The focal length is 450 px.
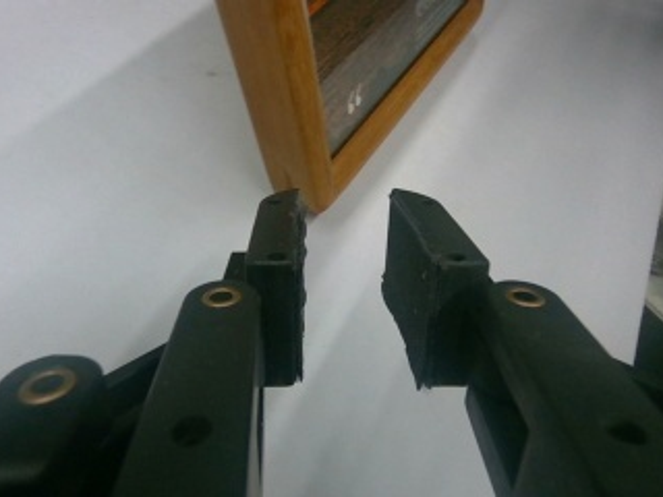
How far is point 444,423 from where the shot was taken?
0.472ft

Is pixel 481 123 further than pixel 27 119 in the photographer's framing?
Yes

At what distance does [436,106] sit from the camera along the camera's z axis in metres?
0.220

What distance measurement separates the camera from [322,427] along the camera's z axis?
13.4cm

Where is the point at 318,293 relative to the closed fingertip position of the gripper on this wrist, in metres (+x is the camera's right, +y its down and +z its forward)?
(-0.006, 0.020, 0.048)

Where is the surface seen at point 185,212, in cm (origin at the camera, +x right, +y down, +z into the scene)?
(-5.2, -1.3, 15.9)

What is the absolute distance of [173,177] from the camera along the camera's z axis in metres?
0.164

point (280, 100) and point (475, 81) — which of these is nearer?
point (280, 100)

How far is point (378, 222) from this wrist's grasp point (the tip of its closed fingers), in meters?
0.071

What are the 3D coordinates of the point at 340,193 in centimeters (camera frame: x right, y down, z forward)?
(0.3, -2.1, 17.2)

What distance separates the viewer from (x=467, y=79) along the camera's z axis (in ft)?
0.778

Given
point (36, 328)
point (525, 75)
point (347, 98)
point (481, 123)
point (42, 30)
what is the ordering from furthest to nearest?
point (525, 75)
point (481, 123)
point (42, 30)
point (347, 98)
point (36, 328)

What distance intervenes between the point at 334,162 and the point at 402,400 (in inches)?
3.33

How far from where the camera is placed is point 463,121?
22.0cm

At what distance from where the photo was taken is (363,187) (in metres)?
0.184

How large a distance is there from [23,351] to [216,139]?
0.099m

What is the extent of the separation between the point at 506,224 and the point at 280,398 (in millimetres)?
120

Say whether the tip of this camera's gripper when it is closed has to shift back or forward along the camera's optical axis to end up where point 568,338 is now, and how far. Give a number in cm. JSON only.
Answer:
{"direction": "back", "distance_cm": 4.2}

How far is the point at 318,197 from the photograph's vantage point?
156 millimetres

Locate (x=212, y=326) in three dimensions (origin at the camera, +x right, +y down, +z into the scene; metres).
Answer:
(-0.018, 0.012, 0.068)

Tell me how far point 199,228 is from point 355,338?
0.216 ft

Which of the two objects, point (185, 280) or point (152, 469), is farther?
point (185, 280)

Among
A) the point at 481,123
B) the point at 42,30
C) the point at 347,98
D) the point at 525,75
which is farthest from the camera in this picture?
the point at 525,75

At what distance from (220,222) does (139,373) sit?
96 mm

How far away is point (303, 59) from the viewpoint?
0.120 m

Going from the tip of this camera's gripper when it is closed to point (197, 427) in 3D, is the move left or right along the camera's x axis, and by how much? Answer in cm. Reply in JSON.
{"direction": "left", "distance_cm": 1.7}

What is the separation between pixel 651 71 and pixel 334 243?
0.856 feet
